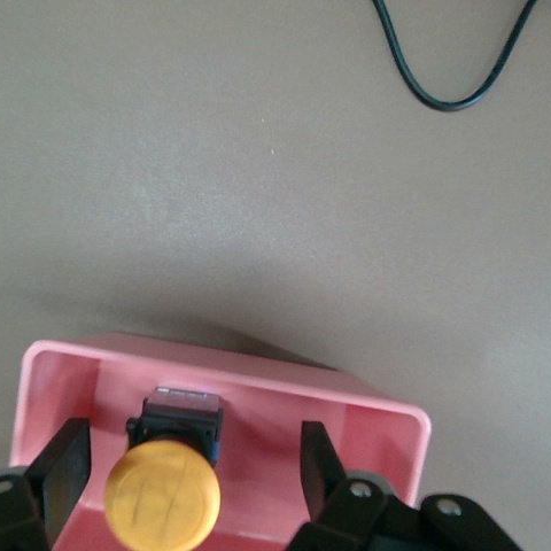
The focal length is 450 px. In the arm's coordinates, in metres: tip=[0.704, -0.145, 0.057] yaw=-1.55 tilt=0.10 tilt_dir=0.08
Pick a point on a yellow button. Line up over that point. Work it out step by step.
Yellow button: pixel (162, 496)
Going straight down, the gripper lands at: (198, 439)
Offset right in the image ≈ -0.010 m
Offset up in the image ≈ -0.010 m
Image right, in the arm's axes = (cos(yaw), sin(yaw)) = (cos(-1.55), sin(-1.55)) = (0.021, -1.000)
Image up, in the arm's axes = (-sin(yaw), cos(yaw)) = (1.000, 0.021)
Move = offset right × image right + offset up × image up = -0.010 × (0.021, -1.000) + (-0.010) × (1.000, 0.021) = (-0.010, 0.010) m
New position = tip + move = (0.704, -0.145) + (-0.010, 0.010) = (0.694, -0.135) m
Length of the move = √((-0.010)² + 0.010²) = 0.014 m
Lined up before the move (within 0.02 m)? 0.014 < 0.02, so yes
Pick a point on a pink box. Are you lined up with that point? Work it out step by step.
Pink box: pixel (225, 372)
Going straight down, the gripper lands at: (198, 439)
Offset right in the image ≈ 0.011 m
Offset up in the image ≈ 0.027 m
Image right, in the arm's axes = (cos(yaw), sin(yaw)) = (cos(-1.55), sin(-1.55)) = (0.021, -1.000)
Image up, in the arm's axes = (-sin(yaw), cos(yaw)) = (1.000, 0.021)
Move = offset right × image right + offset up × image up = 0.011 × (0.021, -1.000) + 0.027 × (1.000, 0.021) = (0.027, -0.010) m
New position = tip + move = (0.704, -0.145) + (0.027, -0.010) = (0.731, -0.155) m
Length of the move = √(0.027² + (-0.010)²) = 0.029 m
Lined up (within 0.02 m)? 0.029 ≥ 0.02, so no
